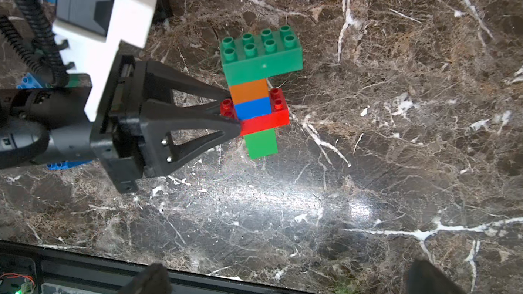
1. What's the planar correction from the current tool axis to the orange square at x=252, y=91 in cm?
left 3.4 and up 2.3
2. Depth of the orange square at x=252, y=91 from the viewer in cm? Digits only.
21.3
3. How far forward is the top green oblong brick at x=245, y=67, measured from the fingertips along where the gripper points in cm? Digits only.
13.5
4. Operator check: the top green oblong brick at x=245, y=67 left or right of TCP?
left
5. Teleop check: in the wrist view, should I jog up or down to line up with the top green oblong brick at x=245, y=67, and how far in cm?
up 4.4
